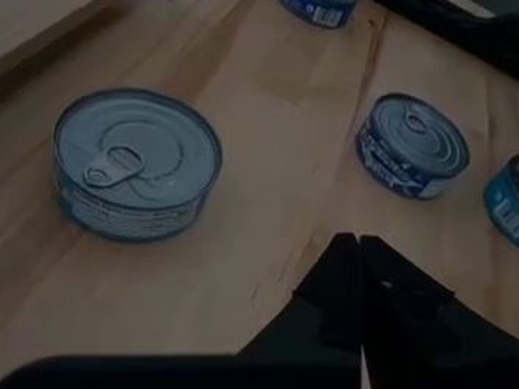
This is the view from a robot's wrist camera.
So which is further, the blue-sided tin at (138, 151) or the blue-labelled tin at (411, 145)? Tell me briefly.
Answer: The blue-labelled tin, I'd say.
Any idea how far the blue-sided tin at (138, 151) is from the blue-labelled tin at (411, 145)? Tell me briefly.
Answer: 19.5 cm
Would you say the blue-labelled tin at (411, 145) is wider than 4 cm?
Answer: yes
How wide is the blue-sided tin at (138, 151) where the fingers would close on it? Tell me briefly.
Answer: Best guess: 8.0 cm.
